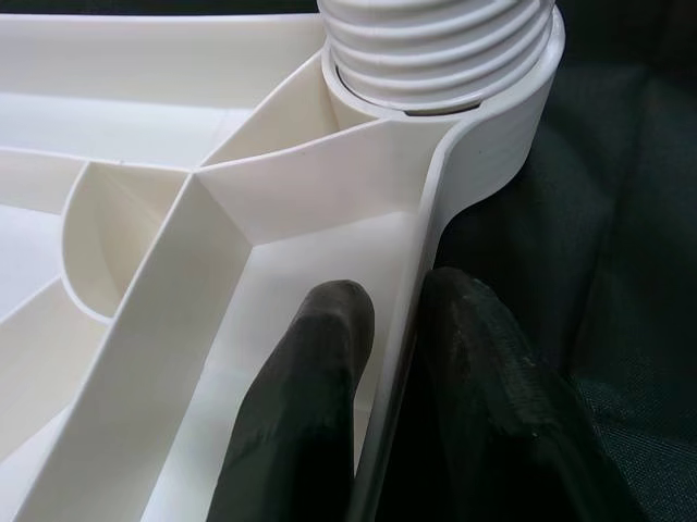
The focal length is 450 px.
Let me know the depth of the point at column 217, row 385. Roughly is fine. Use a full sentence.
Answer: Seen from the camera, the point at column 217, row 385 lies at a depth of 5 inches.
The corner socket @ column 478, row 140 is how far from the camera? Roughly is fine. Use a full sentence.
Answer: Seen from the camera, the corner socket @ column 478, row 140 lies at a depth of 4 inches.
How long would a straight line from the point at column 592, row 174 to the point at column 369, row 87 be? Roughly is fine. Use a full sentence.
Answer: The point at column 369, row 87 lies at a distance from the point at column 592, row 174 of about 3 inches.
So how far away from us is the point at column 592, row 174 in this picture? Roughly is fine. Use a full sentence.
Answer: The distance from the camera to the point at column 592, row 174 is 5 inches.
Give the depth of the point at column 190, row 209 relative to the camera. Roughly is fine. Use a full sentence.
Answer: From the lens, the point at column 190, row 209 is about 5 inches away.
Report the depth value at the point at column 508, row 264. Roughly is fine. Use a full sentence.
Answer: From the viewpoint of this photo, the point at column 508, row 264 is 5 inches away.
the depth at the point at column 471, row 243? Roughly is fine. Use a full sentence.
Answer: Measured from the camera, the point at column 471, row 243 is 5 inches away.
I'm checking: the point at column 369, row 87 further than 2.3 inches from the camera? True or false?
Answer: true
